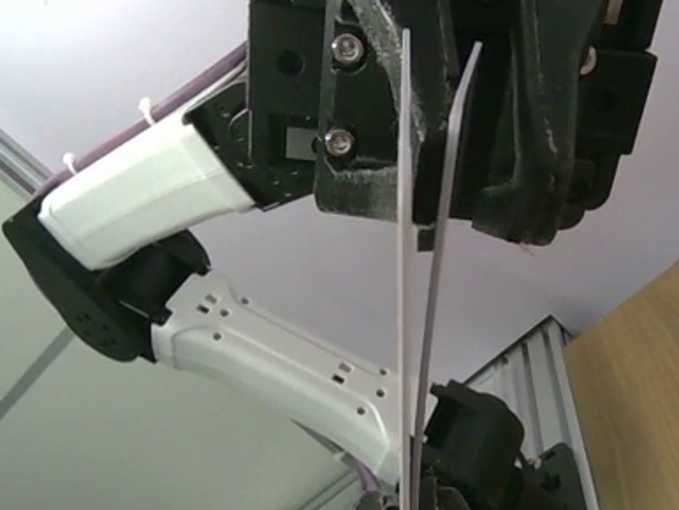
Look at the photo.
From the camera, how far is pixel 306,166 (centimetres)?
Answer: 19.6 centimetres
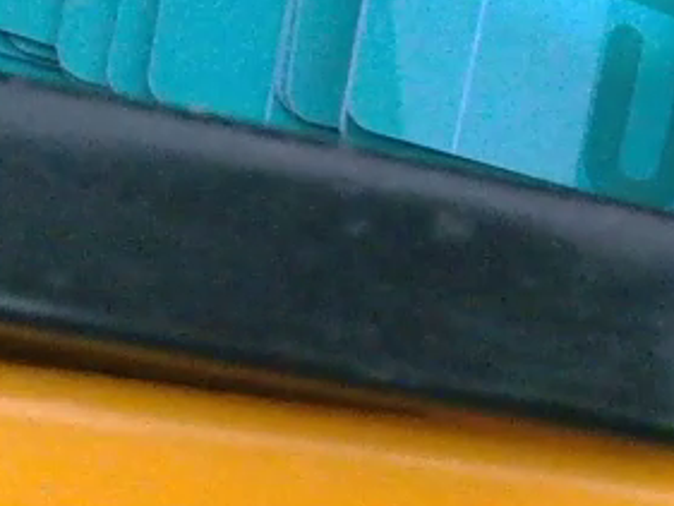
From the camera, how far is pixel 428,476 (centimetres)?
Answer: 3.8 centimetres
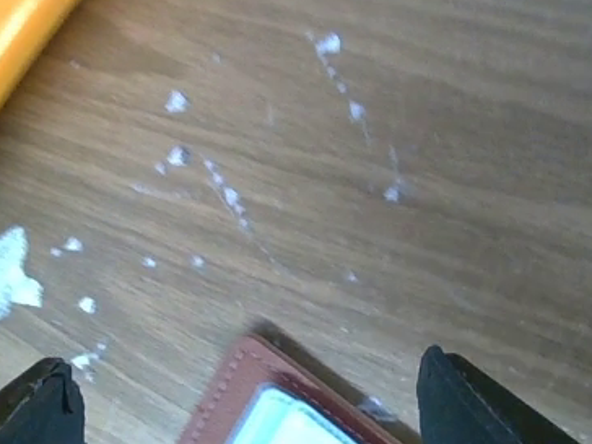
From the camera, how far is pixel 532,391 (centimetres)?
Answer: 13.5 centimetres
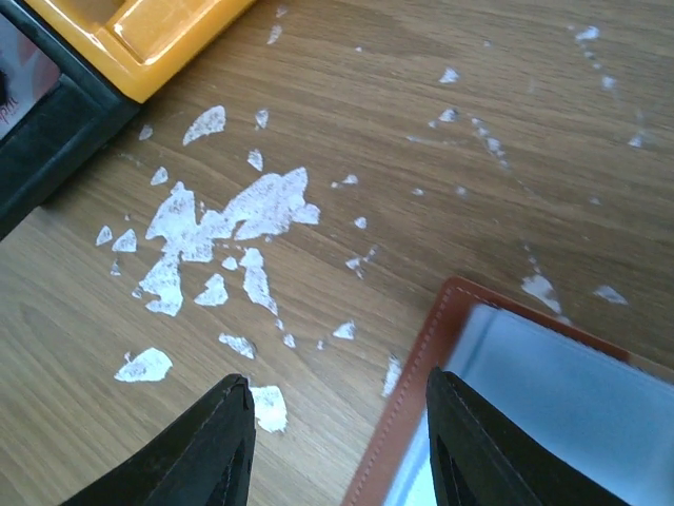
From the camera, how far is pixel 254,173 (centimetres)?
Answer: 18.3 centimetres
